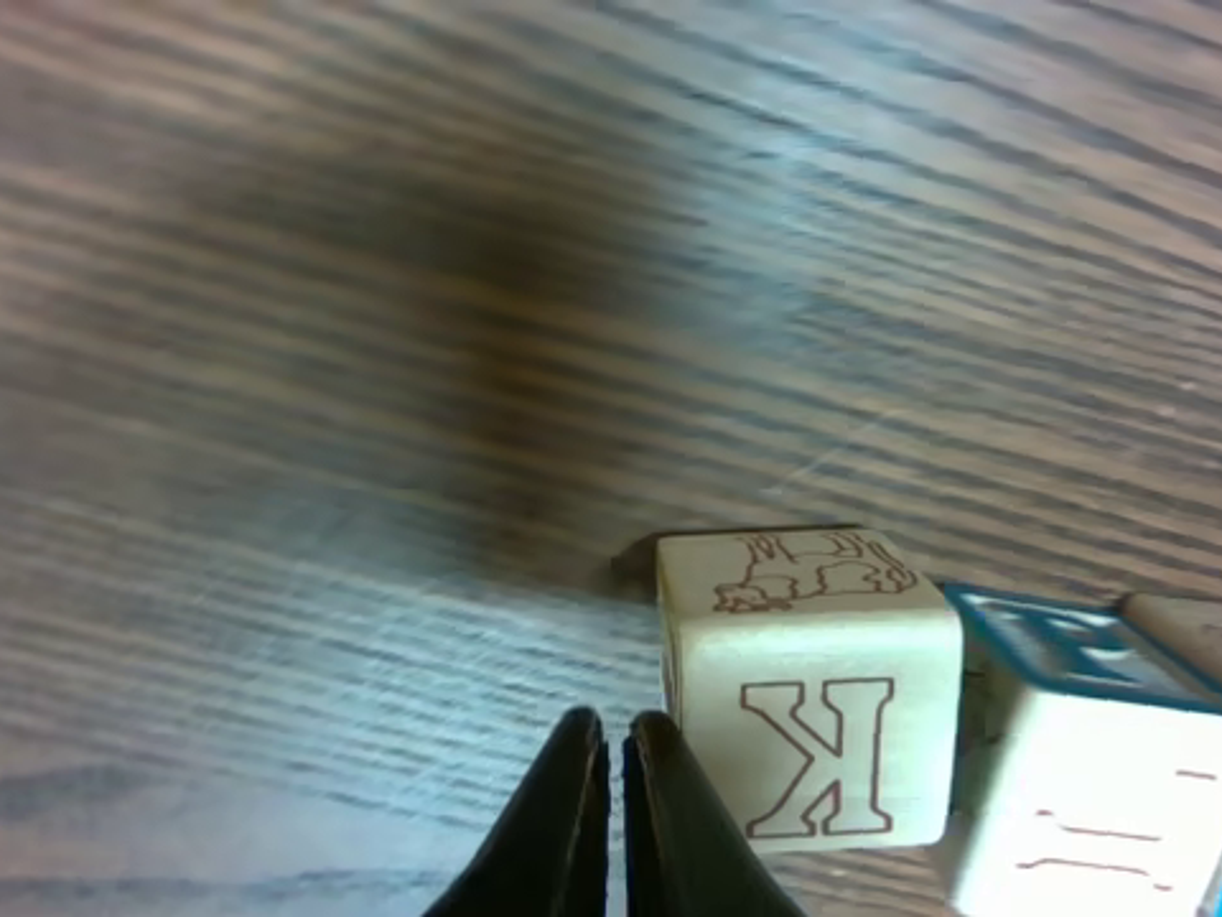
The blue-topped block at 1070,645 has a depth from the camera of ten centimetres.
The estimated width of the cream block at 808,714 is three centimetres.
